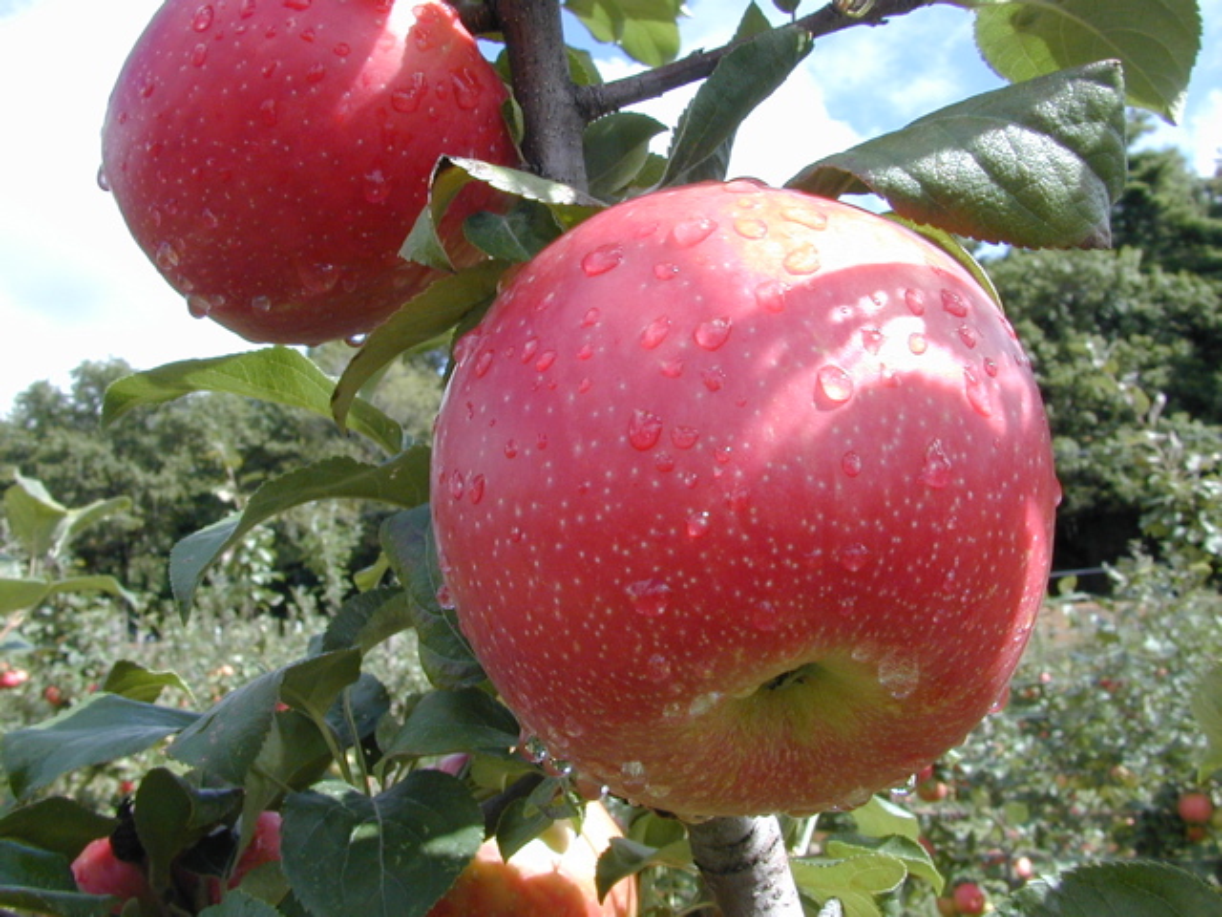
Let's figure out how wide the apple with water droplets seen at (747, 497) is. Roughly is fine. 8 cm
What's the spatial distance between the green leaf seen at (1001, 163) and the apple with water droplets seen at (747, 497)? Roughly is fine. 7 cm
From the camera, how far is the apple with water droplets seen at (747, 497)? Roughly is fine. 19 cm
